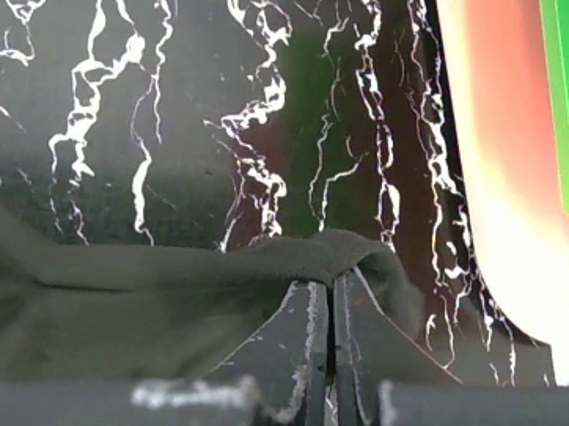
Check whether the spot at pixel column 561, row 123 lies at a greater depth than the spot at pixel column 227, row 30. no
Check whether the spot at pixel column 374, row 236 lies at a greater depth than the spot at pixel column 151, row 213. yes
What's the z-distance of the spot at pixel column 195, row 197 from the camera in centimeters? 42.9 centimeters
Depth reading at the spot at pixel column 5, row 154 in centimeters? 38.8 centimeters
